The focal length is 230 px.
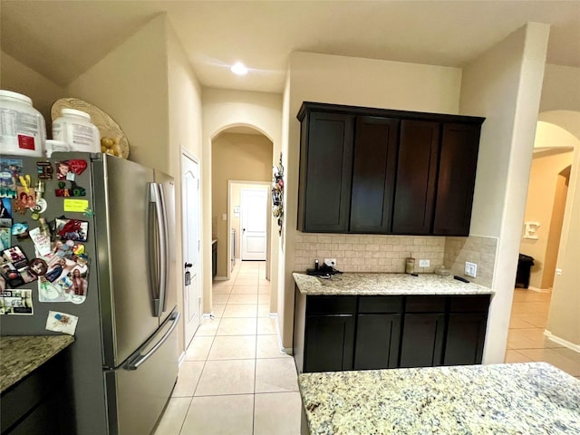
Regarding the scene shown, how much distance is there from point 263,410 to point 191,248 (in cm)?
175

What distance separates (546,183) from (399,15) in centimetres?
594

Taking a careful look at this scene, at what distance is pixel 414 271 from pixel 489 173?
47.7 inches

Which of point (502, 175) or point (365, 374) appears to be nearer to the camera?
point (365, 374)

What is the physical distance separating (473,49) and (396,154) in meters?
1.26

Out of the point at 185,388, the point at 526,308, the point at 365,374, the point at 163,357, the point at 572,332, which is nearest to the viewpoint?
the point at 365,374

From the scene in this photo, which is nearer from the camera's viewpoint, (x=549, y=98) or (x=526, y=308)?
(x=549, y=98)

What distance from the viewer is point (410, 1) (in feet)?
5.68

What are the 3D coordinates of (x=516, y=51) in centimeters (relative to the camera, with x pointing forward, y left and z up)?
(198, -193, 142)

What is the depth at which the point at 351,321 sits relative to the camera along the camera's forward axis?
2.02 metres

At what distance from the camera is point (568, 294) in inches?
114

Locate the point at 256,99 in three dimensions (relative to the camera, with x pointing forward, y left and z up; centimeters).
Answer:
(320, 46, 163)

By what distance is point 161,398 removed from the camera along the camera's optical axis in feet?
5.76

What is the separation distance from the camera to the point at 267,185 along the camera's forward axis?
5016mm

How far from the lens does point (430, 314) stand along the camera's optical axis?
2.09 metres

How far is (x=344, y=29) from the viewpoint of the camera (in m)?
2.04

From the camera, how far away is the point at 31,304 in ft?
3.95

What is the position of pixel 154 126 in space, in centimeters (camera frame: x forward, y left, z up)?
(196, 114, 77)

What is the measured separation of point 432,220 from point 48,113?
3653 millimetres

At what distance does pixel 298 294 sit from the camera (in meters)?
2.37

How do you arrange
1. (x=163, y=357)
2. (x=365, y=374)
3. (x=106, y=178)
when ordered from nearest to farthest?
1. (x=365, y=374)
2. (x=106, y=178)
3. (x=163, y=357)

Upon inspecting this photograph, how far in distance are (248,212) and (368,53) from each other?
194 inches

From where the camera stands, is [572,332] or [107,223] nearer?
[107,223]
